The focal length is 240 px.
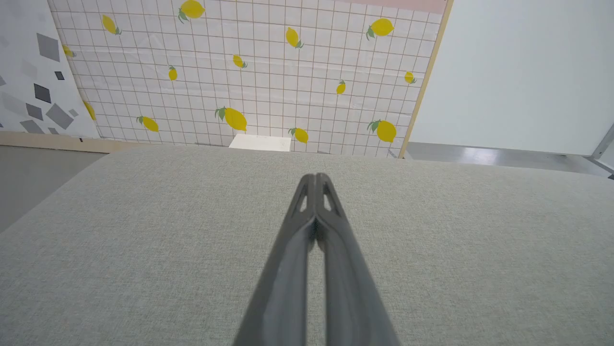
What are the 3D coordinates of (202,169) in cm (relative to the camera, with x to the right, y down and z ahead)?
(-16.0, 0.9, 36.7)

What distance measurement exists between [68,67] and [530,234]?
51.85 inches

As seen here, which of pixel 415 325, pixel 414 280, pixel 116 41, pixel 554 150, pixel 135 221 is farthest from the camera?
pixel 554 150

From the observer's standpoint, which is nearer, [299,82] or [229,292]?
[229,292]

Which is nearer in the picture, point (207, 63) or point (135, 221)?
point (135, 221)

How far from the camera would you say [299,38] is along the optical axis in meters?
0.76

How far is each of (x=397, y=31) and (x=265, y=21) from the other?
1.386 feet

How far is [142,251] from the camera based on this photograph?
235 millimetres

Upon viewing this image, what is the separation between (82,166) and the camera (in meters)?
0.94

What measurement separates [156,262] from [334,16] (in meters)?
0.78

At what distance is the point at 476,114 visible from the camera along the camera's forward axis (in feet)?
3.48

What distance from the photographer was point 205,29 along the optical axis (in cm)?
74.1

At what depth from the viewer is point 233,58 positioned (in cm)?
78.9

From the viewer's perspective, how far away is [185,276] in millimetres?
214

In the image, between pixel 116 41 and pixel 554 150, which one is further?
pixel 554 150

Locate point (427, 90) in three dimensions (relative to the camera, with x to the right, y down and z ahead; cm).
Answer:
(53.1, -32.0, 100.4)

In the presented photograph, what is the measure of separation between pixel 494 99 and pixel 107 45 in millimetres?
1543

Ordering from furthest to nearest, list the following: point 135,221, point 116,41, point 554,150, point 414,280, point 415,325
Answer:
point 554,150
point 116,41
point 135,221
point 414,280
point 415,325

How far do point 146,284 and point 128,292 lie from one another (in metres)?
0.01

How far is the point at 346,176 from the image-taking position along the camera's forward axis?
0.37m

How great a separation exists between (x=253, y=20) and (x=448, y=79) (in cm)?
81.7

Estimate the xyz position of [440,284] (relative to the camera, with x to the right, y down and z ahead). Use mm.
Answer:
(132, 118, 222)

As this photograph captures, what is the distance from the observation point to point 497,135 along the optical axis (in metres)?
1.11
